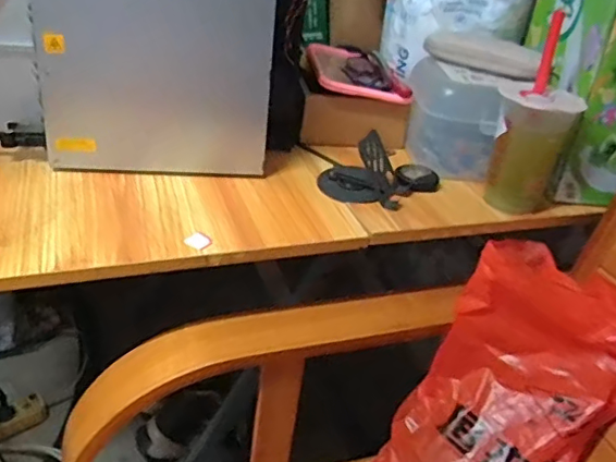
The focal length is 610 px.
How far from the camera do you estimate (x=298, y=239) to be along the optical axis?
632mm

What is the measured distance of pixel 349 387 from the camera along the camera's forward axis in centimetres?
114.2

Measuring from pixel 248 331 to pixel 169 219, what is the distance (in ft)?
0.485

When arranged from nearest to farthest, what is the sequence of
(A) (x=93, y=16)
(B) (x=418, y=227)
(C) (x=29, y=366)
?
(A) (x=93, y=16), (B) (x=418, y=227), (C) (x=29, y=366)

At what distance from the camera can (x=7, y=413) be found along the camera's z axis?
1.115m

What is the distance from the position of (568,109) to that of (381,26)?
40.4 centimetres

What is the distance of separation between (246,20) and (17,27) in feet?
0.832

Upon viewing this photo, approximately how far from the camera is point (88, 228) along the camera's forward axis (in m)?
0.602

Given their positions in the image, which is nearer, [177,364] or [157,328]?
[177,364]

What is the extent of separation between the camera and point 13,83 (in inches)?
26.30

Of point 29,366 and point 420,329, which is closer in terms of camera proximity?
point 420,329

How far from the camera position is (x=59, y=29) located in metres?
0.604

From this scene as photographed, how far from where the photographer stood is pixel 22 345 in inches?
49.89

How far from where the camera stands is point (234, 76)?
2.181ft

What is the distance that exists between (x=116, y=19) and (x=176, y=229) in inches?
9.12

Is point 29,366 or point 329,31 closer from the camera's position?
point 329,31

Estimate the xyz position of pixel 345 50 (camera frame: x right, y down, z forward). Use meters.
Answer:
(0.054, -0.266, 0.890)

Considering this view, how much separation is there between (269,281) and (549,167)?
0.408 m

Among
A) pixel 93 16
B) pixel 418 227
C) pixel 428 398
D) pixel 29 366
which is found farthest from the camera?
pixel 29 366

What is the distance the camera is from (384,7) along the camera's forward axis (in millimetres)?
929

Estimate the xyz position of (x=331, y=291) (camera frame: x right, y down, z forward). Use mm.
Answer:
(52, 142, 1509)

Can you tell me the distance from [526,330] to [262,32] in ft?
1.383

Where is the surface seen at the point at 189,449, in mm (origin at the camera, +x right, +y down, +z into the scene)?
(-200, 361, 1049)
